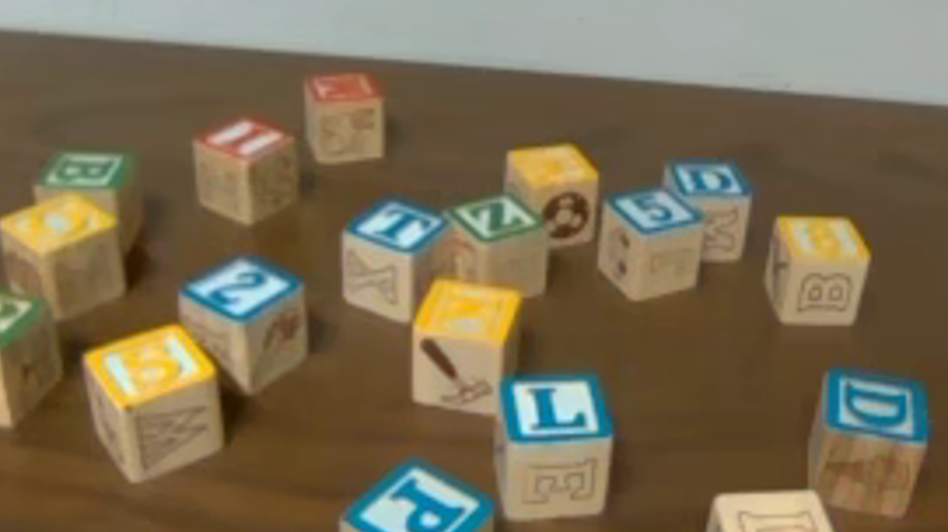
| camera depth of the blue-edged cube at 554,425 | 32 cm |
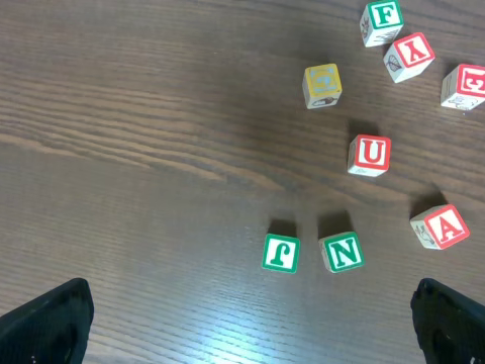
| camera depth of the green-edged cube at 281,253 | 29 cm |
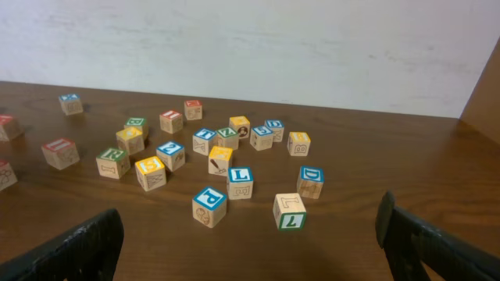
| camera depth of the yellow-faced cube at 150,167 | 33 cm |
